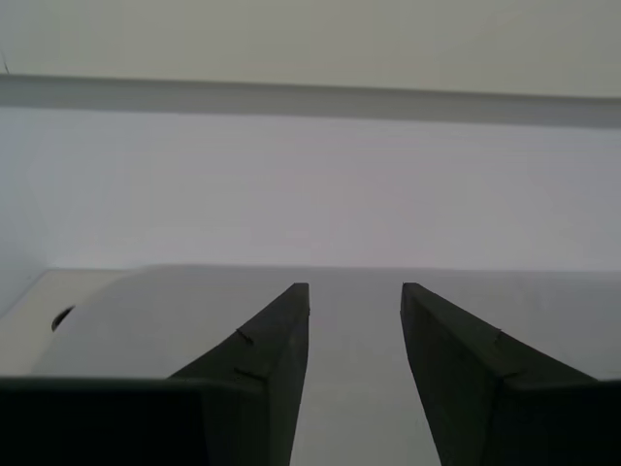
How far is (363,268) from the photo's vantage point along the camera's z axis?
0.623 meters

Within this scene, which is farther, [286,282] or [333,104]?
[286,282]

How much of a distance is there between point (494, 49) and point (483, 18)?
3.6cm

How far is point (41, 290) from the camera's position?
565mm

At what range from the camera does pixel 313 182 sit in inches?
21.61

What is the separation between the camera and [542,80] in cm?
44.7

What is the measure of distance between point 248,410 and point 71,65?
0.495m

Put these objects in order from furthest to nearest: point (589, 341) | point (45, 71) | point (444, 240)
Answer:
point (444, 240)
point (589, 341)
point (45, 71)

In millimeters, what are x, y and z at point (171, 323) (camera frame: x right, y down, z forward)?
(-196, 117, 509)

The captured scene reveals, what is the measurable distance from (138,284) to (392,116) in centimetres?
44.3

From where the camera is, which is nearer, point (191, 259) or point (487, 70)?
point (487, 70)

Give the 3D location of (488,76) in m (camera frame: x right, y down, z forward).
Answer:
(0.199, -0.187, 0.443)

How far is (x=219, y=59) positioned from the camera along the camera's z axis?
1.371 feet

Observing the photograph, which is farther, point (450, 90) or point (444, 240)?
point (444, 240)

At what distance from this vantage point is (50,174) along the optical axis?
1.720 ft

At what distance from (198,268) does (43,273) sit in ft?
0.815

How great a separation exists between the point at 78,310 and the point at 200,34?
400 mm

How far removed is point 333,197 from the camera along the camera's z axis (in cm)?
56.2

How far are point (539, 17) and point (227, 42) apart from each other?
0.341 metres

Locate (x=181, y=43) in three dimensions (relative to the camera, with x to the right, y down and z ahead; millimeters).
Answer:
(-146, -207, 406)

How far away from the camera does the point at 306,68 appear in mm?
431

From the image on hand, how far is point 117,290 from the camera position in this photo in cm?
56.5

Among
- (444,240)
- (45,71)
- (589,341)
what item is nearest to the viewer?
(45,71)
